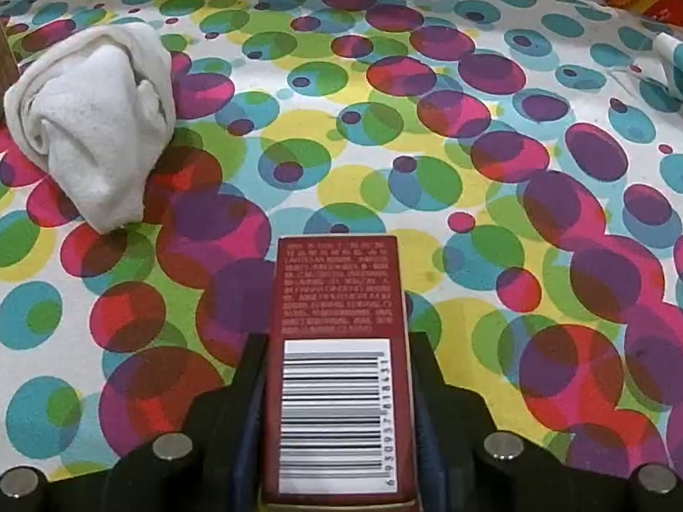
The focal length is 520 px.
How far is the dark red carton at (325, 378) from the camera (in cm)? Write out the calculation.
Physical span ≈ 2.8 cm
Opposite edges: (266, 381), (411, 376)
Span in the image = sqrt((411 - 266)^2 + (381 - 376)^2) = 145 px
Depth = focal length * physical span / span in the image = 520 * 2.8 / 145 = 10.0 cm
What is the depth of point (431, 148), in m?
0.179
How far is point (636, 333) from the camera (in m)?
0.130
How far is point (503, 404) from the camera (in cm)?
12.0
